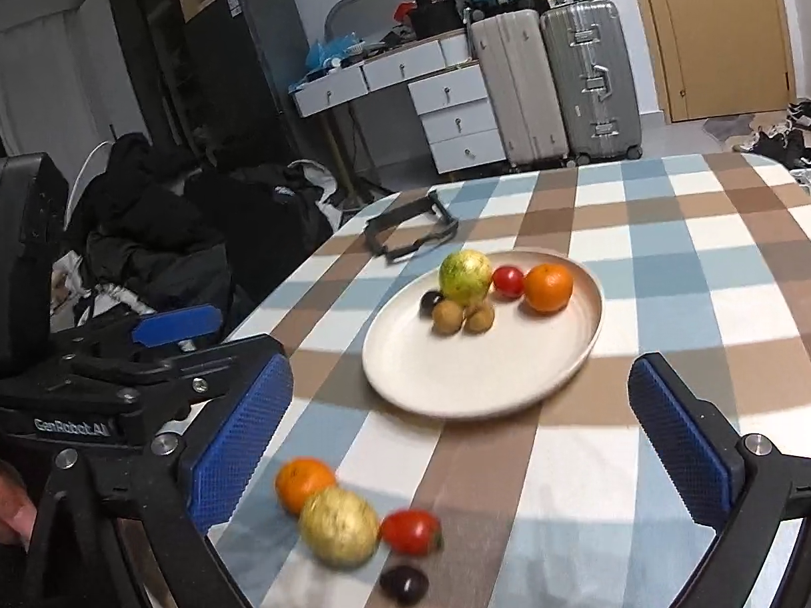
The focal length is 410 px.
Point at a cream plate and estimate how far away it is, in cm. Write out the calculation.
Location: (441, 376)
Opposite edges: (364, 373), (602, 303)
Apparent size = √((602 − 364)² + (373 − 303)²) = 248 px
Real size ≈ 19.0 cm
Distance = focal length × real size ÷ apparent size = 410 × 19.0 ÷ 248 = 31.4 cm
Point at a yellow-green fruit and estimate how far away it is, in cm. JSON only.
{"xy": [338, 526], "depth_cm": 16.8}
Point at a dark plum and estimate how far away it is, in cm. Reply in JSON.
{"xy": [403, 582], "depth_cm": 15.0}
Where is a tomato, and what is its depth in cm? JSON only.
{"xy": [410, 531], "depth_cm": 17.4}
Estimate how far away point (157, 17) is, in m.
1.844
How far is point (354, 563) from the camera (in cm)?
16.7
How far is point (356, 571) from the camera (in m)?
0.175
